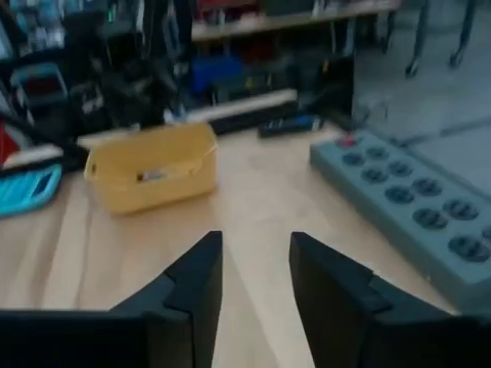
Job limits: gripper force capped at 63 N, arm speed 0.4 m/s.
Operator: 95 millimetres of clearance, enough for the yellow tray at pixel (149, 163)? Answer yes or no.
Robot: no
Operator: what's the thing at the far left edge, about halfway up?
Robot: a light blue slotted object
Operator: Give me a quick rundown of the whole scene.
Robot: A black two-finger gripper is at the bottom of a blurry shot, over a light wooden work surface. A yellow bin sits on the left and a grey-green block with rows of dark round spots is on the right. The background is dark and cluttered, with a pale floor at the upper right.
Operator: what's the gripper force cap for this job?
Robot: 63 N
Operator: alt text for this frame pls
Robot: Blurry wrist-camera view of a wooden tabletop with a yellow bin and a grey panel with round dark spots, seen past two black gripper fingers.
